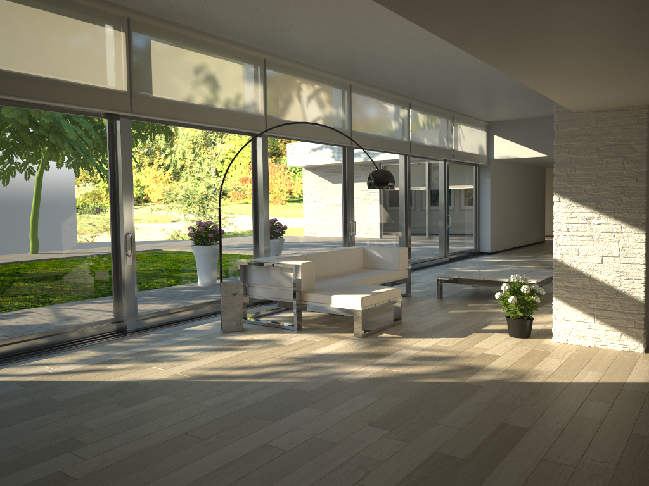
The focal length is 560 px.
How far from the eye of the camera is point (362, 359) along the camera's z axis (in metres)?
4.41

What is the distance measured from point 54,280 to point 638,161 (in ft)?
16.3

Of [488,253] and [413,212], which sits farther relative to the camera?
[488,253]

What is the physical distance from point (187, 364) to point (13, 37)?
2.89 meters

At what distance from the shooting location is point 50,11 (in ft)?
15.1

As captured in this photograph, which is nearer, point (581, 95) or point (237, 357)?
point (581, 95)

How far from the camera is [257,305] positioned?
22.3 feet

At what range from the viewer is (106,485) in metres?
2.46

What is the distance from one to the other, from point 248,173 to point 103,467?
4.53 metres

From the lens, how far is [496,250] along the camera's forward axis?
13.4 meters

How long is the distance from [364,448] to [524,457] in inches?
30.1

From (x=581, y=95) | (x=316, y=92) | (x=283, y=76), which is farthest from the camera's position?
(x=316, y=92)

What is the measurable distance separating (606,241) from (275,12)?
11.8 ft

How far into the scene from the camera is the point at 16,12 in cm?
439

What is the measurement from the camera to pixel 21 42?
174 inches

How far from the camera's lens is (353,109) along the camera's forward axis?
8.32 metres

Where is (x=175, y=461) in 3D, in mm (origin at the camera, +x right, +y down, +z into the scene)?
(-709, 1079, 2680)

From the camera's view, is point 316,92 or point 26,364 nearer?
point 26,364

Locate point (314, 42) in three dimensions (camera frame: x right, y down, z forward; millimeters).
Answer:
(-118, -2187, 6356)

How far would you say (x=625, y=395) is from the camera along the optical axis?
3.49 m

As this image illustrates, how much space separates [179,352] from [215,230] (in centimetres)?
196

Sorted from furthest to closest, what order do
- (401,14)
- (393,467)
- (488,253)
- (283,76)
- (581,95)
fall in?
(488,253), (283,76), (581,95), (393,467), (401,14)

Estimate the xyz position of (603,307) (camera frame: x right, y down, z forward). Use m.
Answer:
(2.29, 0.59, 4.61)
